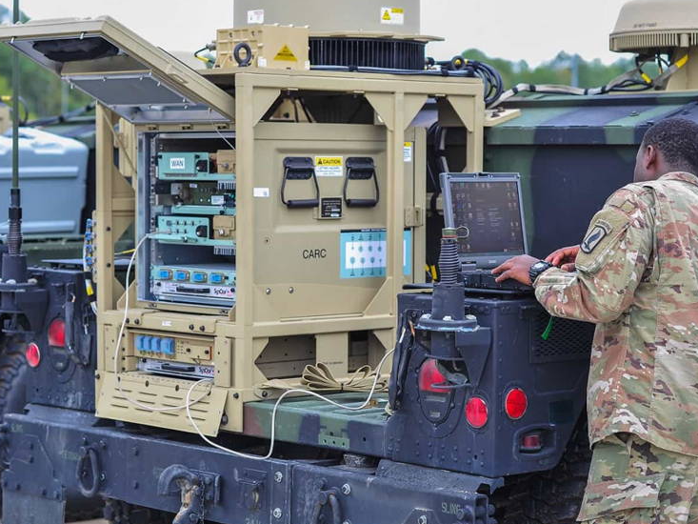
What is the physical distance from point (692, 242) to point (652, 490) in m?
0.82

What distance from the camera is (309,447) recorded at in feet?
29.5

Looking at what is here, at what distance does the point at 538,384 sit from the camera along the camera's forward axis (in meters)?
7.84

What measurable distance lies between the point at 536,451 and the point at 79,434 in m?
2.48

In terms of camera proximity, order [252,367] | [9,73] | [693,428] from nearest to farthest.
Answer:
[693,428] → [252,367] → [9,73]

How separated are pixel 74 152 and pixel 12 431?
3.83m

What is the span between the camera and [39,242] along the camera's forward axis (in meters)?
13.6

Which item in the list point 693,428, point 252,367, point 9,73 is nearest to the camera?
point 693,428

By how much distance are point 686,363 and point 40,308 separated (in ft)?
12.7

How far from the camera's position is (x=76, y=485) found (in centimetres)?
953

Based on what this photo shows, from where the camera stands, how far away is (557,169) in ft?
30.6

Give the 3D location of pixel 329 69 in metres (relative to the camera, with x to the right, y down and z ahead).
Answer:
(-0.08, -0.80, 9.29)

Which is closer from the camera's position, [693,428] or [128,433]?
[693,428]

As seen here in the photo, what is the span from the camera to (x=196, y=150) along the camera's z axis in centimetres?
972

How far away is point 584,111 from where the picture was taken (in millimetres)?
9573

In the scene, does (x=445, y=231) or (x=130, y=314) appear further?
(x=130, y=314)

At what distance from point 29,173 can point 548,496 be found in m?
5.99

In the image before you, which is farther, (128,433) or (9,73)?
(9,73)

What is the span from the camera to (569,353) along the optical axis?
7997 mm

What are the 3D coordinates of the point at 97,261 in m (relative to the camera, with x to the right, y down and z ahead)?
(-1.11, 0.00, 9.86)

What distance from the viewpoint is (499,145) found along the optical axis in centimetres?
970

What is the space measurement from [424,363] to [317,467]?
68 centimetres

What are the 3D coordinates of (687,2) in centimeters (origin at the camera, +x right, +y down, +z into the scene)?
(158, -121, 1047)
